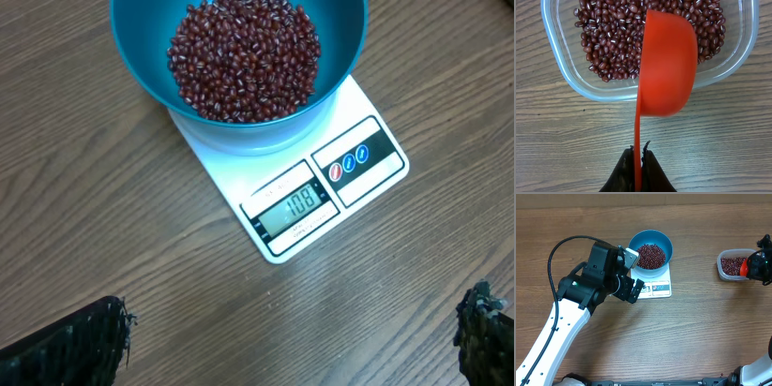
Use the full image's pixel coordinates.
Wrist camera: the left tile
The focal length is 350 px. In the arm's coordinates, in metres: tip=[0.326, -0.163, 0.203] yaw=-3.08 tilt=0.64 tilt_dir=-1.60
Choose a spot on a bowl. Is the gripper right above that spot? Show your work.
Bowl: pixel (343, 43)
Spot straight below the gripper: (278, 276)
Error right in the image ≈ 0.043 m
Error up in the image ≈ 0.171 m
Image right, in the arm's axes = (cos(yaw), sin(yaw)) = (cos(-3.08), sin(-3.08)) = (-0.998, -0.062)
Image up, in the arm's axes = (-sin(yaw), cos(yaw)) = (0.062, -0.998)
Move = error right × image right + error up × image up = 0.043 × (-0.998, -0.062) + 0.171 × (0.062, -0.998) = (-0.032, -0.173) m
New position = tip + move = (0.326, -0.163) + (-0.032, -0.173) = (0.294, -0.336) m
Distance to move = √((-0.032)² + (-0.173)²) = 0.176 m
Lined up (within 0.02 m)? 0.176 ≥ 0.02, so no
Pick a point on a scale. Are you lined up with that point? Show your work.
Scale: pixel (365, 113)
Spot straight below the gripper: (278, 276)
Error right in the image ≈ 0.073 m
Error up in the image ≈ 0.142 m
Image right, in the arm's axes = (cos(yaw), sin(yaw)) = (cos(-3.08), sin(-3.08)) = (-0.998, -0.062)
Image up, in the arm's axes = (-sin(yaw), cos(yaw)) = (0.062, -0.998)
Move = error right × image right + error up × image up = 0.073 × (-0.998, -0.062) + 0.142 × (0.062, -0.998) = (-0.064, -0.146) m
New position = tip + move = (0.326, -0.163) + (-0.064, -0.146) = (0.262, -0.309) m
Distance to move = √((-0.064)² + (-0.146)²) = 0.159 m
Lined up (within 0.02 m)? 0.159 ≥ 0.02, so no
